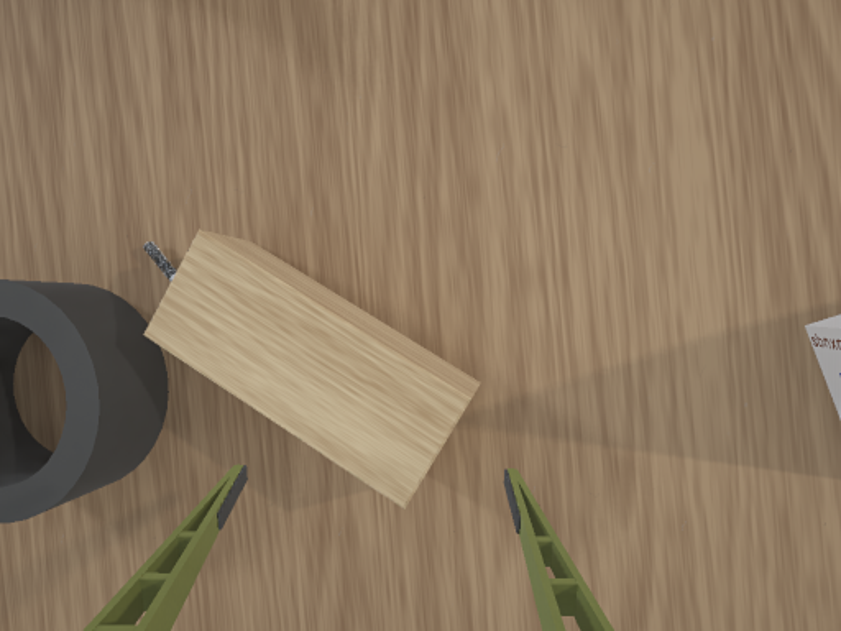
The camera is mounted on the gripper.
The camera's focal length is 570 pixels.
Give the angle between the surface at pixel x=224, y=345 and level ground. 0 deg
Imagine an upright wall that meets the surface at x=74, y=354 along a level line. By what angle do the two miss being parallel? 90 deg
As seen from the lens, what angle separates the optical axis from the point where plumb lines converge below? 11 deg
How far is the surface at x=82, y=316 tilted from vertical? 0 deg
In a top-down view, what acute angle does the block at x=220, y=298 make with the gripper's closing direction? 30 deg
